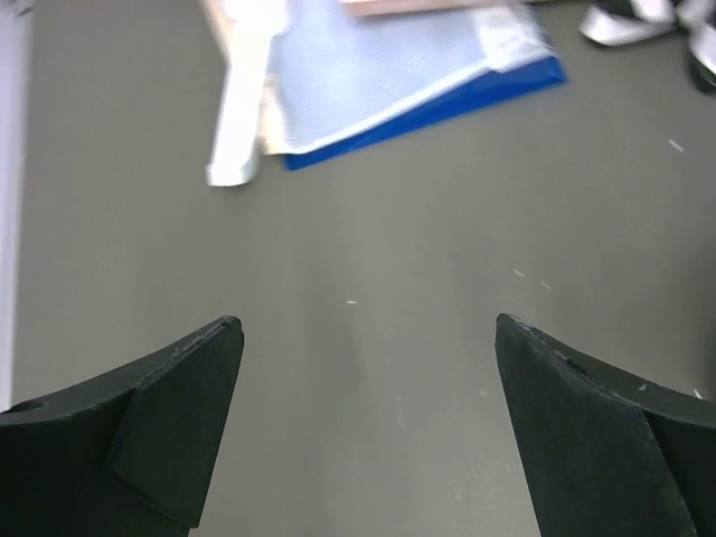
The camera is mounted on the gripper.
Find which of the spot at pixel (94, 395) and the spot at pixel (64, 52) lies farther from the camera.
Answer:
the spot at pixel (64, 52)
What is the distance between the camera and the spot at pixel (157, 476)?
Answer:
3.6 inches
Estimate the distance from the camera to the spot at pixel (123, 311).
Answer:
15.1 inches
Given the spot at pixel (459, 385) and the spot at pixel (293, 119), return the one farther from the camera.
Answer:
the spot at pixel (293, 119)
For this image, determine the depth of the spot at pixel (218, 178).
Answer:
14.4 inches
